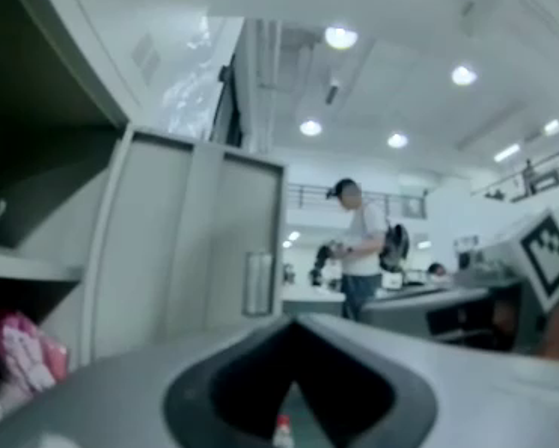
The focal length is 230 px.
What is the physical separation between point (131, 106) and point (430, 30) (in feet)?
5.79

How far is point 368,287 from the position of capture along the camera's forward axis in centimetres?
154.7

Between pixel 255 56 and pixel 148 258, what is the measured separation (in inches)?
178.51

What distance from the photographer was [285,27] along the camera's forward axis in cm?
322.6

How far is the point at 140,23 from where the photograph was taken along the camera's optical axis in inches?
8.58

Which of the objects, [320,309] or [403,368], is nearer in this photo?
[403,368]

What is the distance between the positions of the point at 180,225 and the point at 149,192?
0.06 meters

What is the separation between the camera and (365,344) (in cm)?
6.9

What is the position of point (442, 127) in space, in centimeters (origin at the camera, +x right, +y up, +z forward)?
(457.0, 264.5, 509.4)

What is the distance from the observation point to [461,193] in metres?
5.79

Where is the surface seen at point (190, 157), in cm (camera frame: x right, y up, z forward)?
(-13.0, 9.5, 30.8)

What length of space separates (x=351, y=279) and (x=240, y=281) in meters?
1.45

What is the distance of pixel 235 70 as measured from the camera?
142.63 inches

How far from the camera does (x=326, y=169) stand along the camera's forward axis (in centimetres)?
687.0

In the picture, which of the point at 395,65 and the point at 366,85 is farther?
the point at 366,85

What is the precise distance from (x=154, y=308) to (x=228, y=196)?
18.1 centimetres

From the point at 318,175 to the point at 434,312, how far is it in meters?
6.95

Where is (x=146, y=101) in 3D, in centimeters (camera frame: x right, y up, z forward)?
(-21.0, 18.6, 29.6)

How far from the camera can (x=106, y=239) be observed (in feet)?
0.84

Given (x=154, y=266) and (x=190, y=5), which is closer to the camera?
(x=154, y=266)

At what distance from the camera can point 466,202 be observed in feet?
18.46

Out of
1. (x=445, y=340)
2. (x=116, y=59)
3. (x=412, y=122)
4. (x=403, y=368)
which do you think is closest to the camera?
(x=403, y=368)

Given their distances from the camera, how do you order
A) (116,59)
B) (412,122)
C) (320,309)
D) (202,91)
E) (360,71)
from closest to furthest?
1. (116,59)
2. (202,91)
3. (320,309)
4. (360,71)
5. (412,122)
